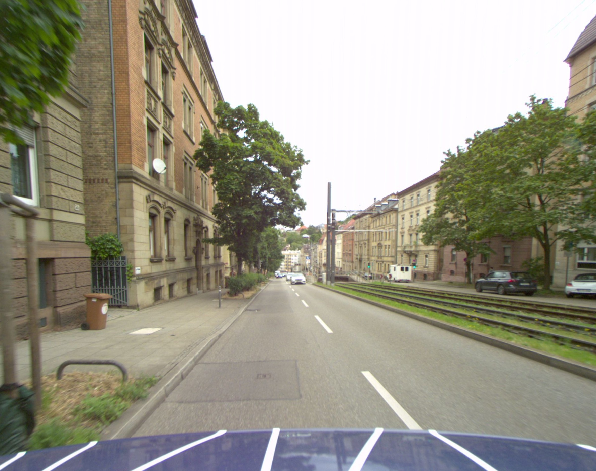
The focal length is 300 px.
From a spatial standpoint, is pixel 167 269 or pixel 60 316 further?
pixel 167 269

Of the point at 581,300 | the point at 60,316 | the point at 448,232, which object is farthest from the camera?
the point at 448,232

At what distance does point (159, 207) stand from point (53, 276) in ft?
23.7

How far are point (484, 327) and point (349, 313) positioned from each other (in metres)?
4.33

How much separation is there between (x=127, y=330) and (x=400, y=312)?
8.64 m

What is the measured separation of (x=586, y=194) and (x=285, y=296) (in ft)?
80.1

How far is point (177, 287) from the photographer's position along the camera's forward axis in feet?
49.0

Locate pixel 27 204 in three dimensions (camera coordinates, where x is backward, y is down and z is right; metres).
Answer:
(-6.50, -0.69, -6.01)

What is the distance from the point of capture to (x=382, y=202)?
269 feet

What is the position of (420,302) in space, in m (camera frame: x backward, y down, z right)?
(-15.27, 3.39, 6.02)

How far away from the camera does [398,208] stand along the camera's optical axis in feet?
212

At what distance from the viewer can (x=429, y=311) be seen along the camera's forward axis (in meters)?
11.9

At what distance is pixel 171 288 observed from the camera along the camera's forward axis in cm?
1462

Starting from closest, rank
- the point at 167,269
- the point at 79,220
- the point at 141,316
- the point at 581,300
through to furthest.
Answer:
the point at 79,220
the point at 141,316
the point at 167,269
the point at 581,300

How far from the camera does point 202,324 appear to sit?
9.09 meters

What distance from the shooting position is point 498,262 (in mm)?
34077

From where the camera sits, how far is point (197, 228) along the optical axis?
19.2 m

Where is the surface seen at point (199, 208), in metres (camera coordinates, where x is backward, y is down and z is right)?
(-20.09, -1.74, -6.54)

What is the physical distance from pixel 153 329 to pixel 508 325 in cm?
1013

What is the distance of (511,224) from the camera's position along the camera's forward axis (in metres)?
20.1

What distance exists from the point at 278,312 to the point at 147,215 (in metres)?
6.67

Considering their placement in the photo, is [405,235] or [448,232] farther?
[405,235]

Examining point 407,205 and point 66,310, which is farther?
point 407,205
